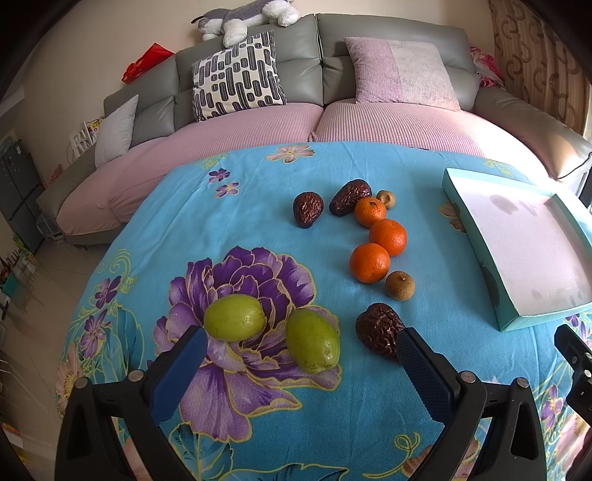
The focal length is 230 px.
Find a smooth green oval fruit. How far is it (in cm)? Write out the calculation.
Location: (233, 318)
Edges: (225, 296), (241, 340)
Size in pixels = sqrt((241 - 225)^2 + (340 - 296)^2) = 47 px
Actual size ≈ 3.7 cm
Distance = focal length * actual size / size in pixels = 230 * 3.7 / 47 = 18.1 cm
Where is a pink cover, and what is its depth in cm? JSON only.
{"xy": [403, 124], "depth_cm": 44.6}
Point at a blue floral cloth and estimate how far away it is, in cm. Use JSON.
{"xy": [217, 231], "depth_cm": 27.2}
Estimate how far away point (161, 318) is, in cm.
19.8
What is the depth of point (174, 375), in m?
0.07
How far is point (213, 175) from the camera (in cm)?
37.3
